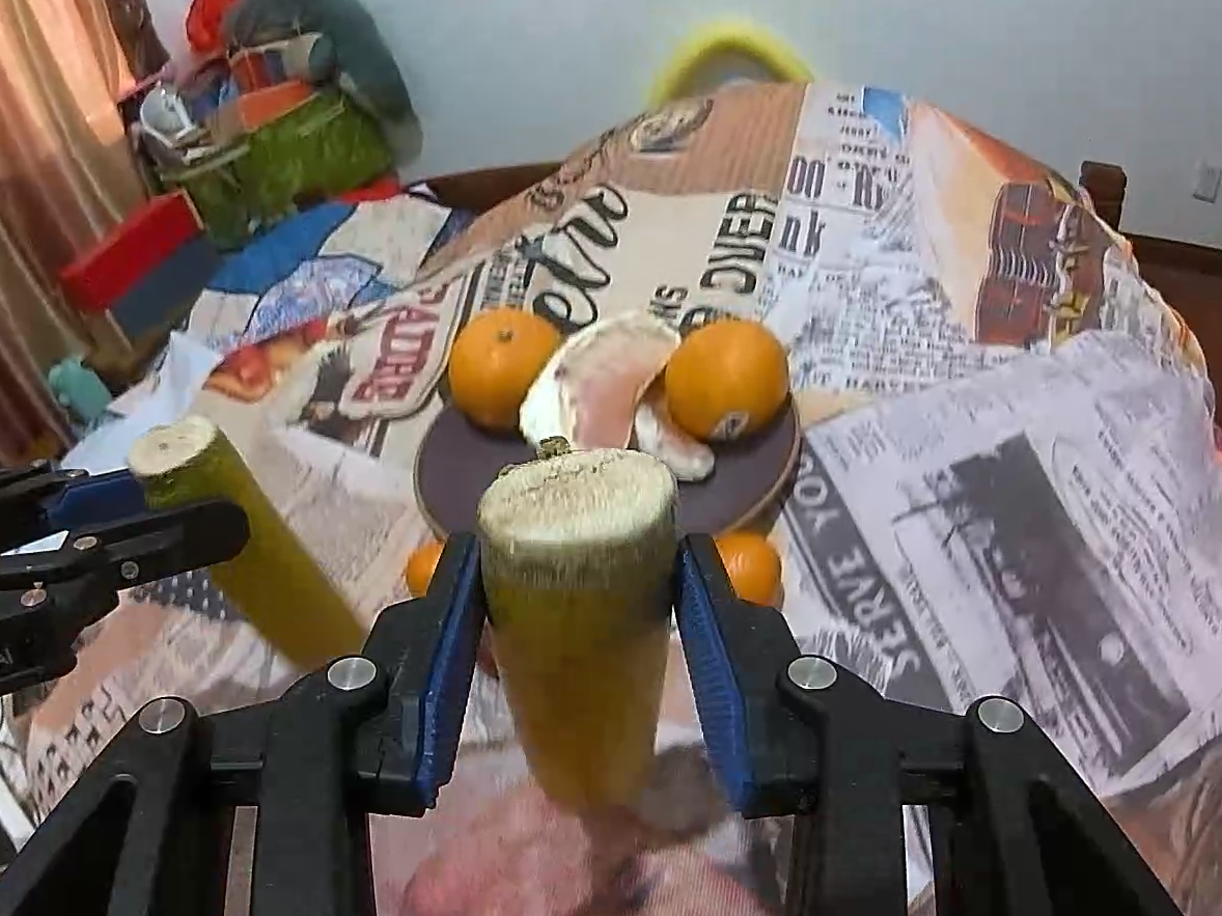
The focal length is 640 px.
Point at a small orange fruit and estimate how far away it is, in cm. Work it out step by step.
Position in the image: (502, 349)
Endpoints: (468, 418), (523, 310)
Apparent size = √((523 - 468)² + (418 - 310)²) = 121 px
Actual size ≈ 6.5 cm
Distance = focal length × actual size / apparent size = 640 × 6.5 / 121 = 34.4 cm
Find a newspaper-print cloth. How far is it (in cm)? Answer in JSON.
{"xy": [1021, 507], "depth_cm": 24.3}
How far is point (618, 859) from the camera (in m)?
0.173
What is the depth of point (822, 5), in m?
1.119
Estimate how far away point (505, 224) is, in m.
0.668
